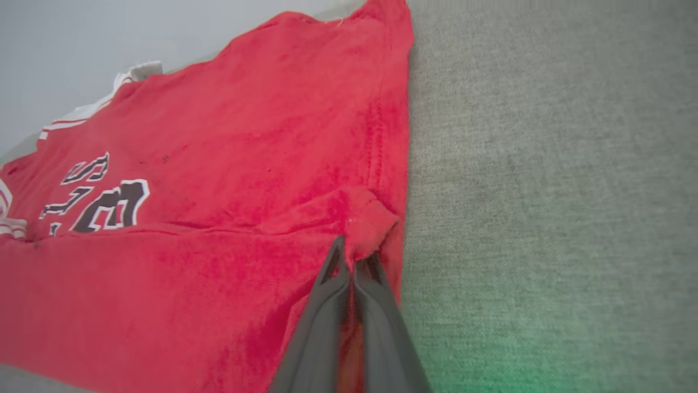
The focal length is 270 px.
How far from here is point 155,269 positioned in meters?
0.124

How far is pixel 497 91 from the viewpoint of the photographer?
125 mm

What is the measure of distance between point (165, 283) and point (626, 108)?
21.0 cm

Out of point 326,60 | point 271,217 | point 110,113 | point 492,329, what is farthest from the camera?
point 110,113

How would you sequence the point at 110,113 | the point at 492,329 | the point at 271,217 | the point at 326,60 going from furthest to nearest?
the point at 110,113 → the point at 326,60 → the point at 271,217 → the point at 492,329

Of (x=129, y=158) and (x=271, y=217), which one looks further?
(x=129, y=158)

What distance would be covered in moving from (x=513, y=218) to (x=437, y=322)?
0.154 feet

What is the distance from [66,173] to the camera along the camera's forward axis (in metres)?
0.218

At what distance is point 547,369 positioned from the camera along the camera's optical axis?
0.251 ft

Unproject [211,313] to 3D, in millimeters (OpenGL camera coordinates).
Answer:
(-55, -47, -106)

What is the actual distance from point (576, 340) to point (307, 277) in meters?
0.087

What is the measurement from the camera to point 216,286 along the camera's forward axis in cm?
11.1

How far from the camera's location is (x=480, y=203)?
4.07 inches

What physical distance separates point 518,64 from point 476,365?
0.444 feet

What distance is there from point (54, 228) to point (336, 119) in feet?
0.688

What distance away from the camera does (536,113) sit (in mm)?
114

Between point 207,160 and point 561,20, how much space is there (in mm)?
211

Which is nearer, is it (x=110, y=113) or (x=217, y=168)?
(x=217, y=168)

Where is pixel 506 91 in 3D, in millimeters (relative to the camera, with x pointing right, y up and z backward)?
(74, 49, -124)

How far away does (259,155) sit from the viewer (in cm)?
14.5

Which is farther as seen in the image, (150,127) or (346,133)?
(150,127)

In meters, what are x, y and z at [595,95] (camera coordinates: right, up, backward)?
(0.105, 0.043, -0.110)

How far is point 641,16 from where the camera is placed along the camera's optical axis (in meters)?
0.124
